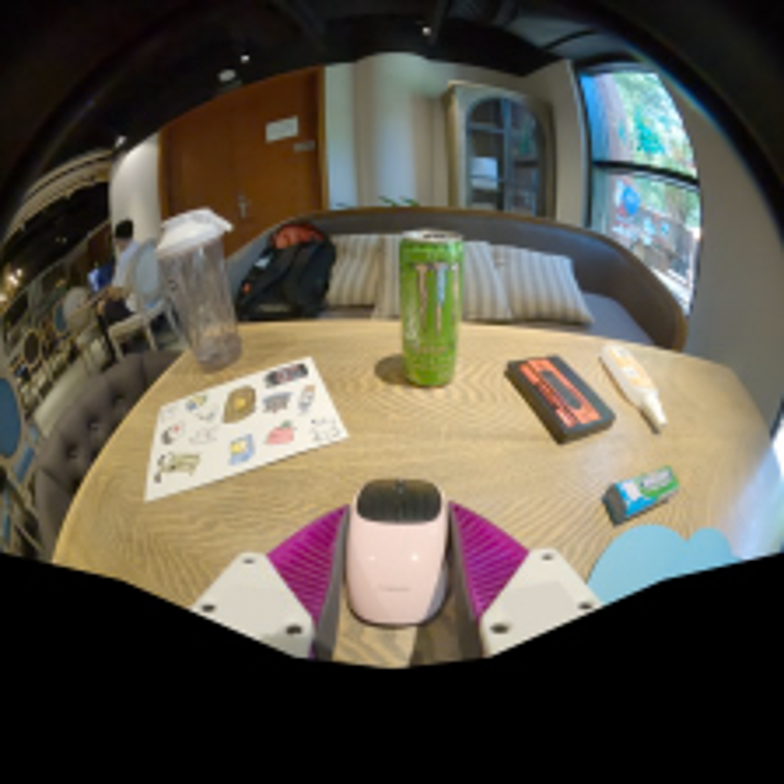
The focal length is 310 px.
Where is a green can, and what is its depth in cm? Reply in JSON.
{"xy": [432, 260], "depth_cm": 23.8}
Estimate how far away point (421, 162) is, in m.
2.013
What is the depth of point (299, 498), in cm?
21.6
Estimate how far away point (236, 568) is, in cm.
8.2
